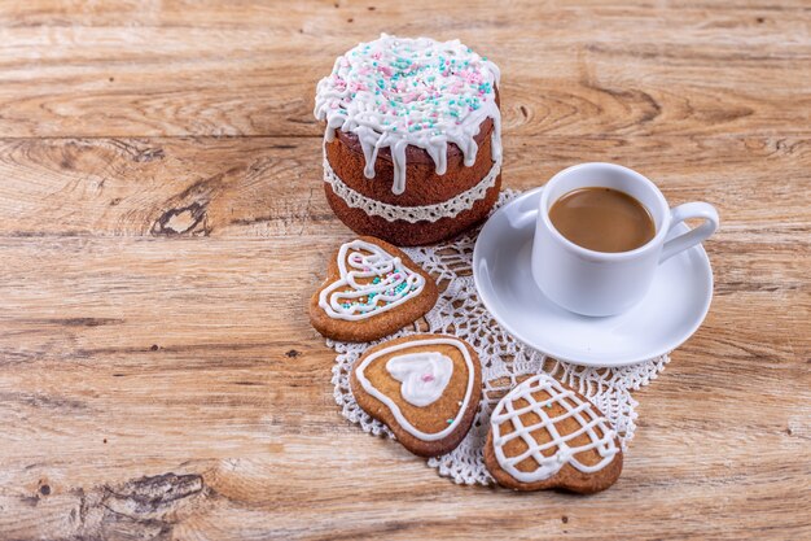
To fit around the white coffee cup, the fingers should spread 10 centimeters.
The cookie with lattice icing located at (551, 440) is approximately 7 centimeters in width.
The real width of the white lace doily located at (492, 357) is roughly 17 centimeters.
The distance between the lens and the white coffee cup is 71 centimeters.
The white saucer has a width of 12 centimeters.
